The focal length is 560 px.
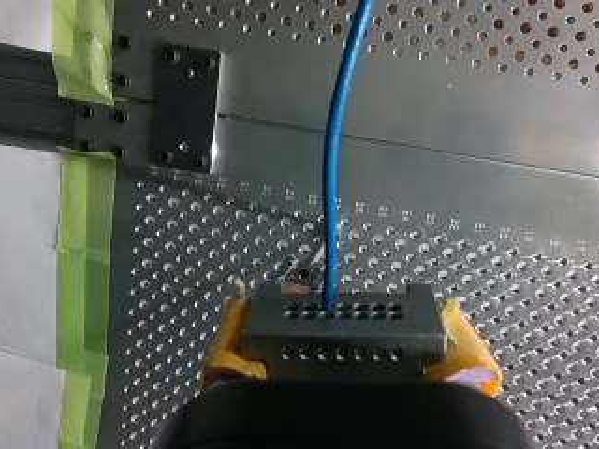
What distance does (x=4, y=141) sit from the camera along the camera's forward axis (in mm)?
523

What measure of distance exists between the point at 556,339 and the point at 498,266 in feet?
0.266

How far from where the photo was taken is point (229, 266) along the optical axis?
503mm

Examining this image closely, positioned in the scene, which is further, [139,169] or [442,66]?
[139,169]

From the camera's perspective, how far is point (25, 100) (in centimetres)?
51.4

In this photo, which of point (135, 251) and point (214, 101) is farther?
point (135, 251)

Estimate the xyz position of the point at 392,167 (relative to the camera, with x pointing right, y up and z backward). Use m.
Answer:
(0.075, 0.047, -0.456)

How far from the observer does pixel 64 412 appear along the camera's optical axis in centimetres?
57.1

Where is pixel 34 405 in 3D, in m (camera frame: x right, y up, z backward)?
(-0.264, -0.181, -0.579)

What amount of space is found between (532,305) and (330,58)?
261 mm

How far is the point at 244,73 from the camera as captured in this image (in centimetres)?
46.3

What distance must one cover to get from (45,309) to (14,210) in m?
0.096

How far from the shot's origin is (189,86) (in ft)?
1.544

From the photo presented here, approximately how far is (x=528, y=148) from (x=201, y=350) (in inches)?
13.22

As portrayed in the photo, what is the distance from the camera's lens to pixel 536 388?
1.552 ft

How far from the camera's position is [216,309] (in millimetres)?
515

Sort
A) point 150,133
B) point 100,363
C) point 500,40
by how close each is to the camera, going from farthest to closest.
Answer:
point 100,363
point 150,133
point 500,40
